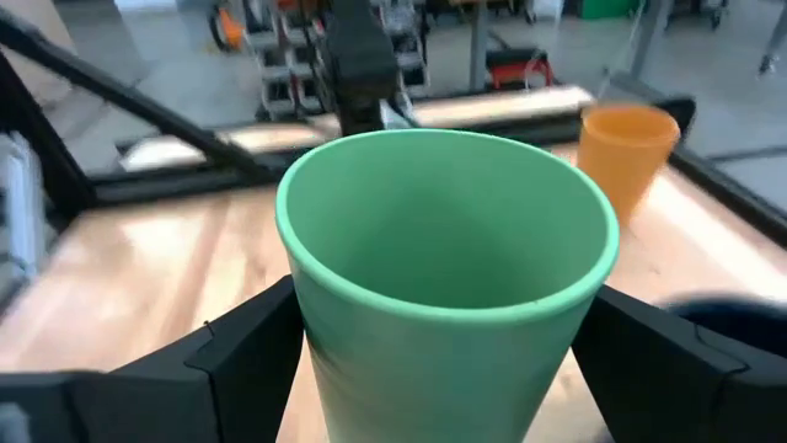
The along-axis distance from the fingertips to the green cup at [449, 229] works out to 3 cm.
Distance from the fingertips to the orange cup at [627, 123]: 36 cm.
